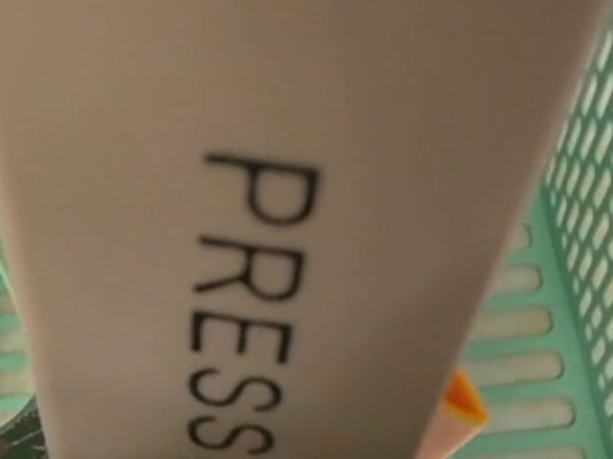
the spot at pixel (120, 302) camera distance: 5.9 cm
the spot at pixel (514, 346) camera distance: 44.6 cm
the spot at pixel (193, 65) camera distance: 4.7 cm
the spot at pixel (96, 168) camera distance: 5.2 cm
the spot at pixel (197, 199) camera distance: 5.3 cm
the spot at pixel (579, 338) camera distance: 43.2 cm
